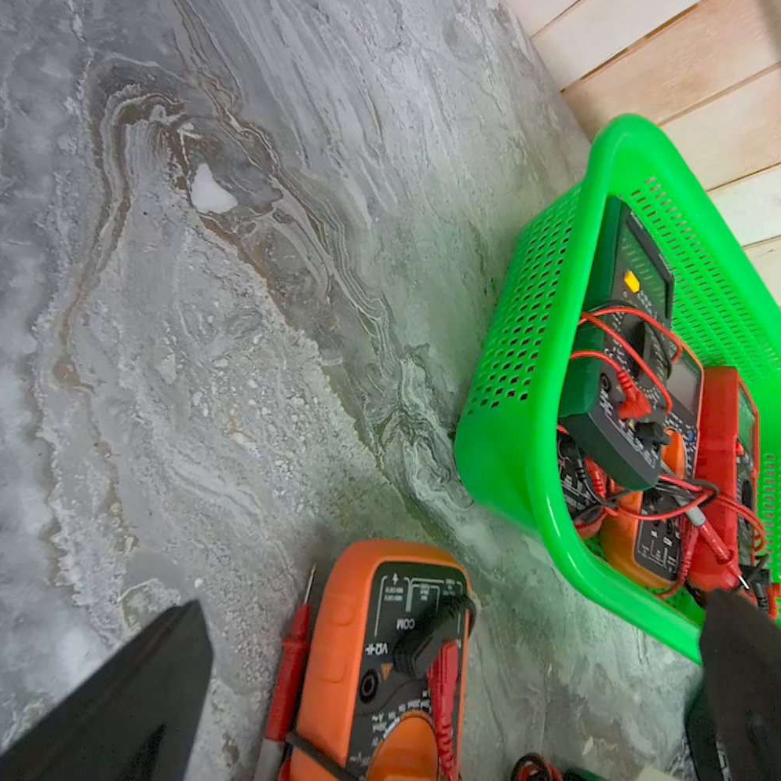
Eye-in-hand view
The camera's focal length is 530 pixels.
Distance, please: fingertips to the basket at x=522, y=327. I need it in cm.
=> ~19.2 cm
